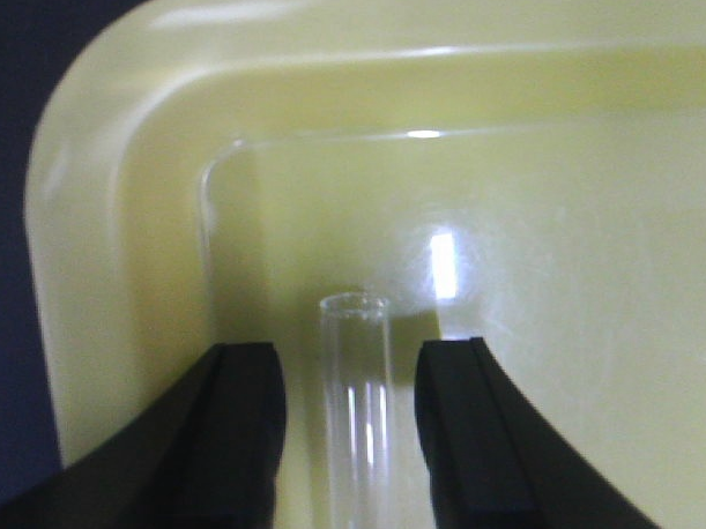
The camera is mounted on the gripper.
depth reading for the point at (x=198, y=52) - 10 cm
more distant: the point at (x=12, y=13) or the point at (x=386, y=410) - the point at (x=386, y=410)
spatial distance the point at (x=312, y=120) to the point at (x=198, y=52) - 4 cm
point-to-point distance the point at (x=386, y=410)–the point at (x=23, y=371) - 9 cm
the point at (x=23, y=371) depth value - 13 cm
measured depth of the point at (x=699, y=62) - 12 cm
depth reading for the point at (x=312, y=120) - 13 cm
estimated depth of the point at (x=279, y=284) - 14 cm
